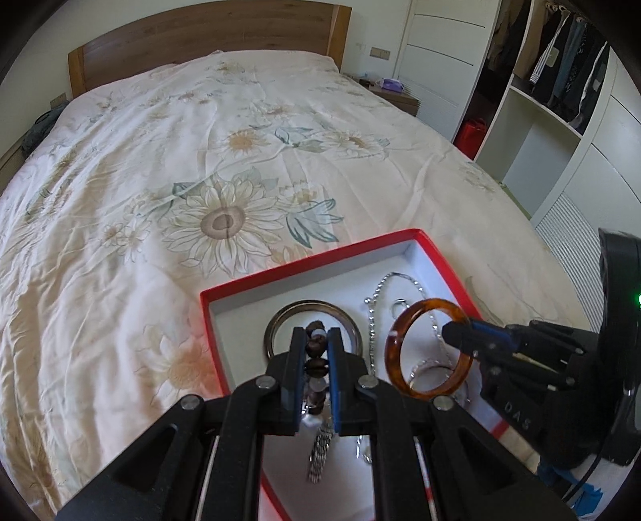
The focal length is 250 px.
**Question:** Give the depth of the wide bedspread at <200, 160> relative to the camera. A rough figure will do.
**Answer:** Roughly 32 centimetres

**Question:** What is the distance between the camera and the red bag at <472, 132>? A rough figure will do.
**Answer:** Roughly 110 centimetres

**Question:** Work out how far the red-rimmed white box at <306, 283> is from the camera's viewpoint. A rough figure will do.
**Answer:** Roughly 21 centimetres

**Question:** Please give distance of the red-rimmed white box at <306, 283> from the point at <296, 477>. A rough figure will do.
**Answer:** Roughly 16 centimetres

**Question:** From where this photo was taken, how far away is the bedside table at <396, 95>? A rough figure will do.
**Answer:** Roughly 125 centimetres

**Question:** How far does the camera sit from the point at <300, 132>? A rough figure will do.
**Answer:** Roughly 40 centimetres

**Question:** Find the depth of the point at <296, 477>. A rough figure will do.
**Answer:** Roughly 13 centimetres

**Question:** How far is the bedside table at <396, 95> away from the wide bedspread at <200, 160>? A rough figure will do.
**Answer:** Roughly 151 centimetres

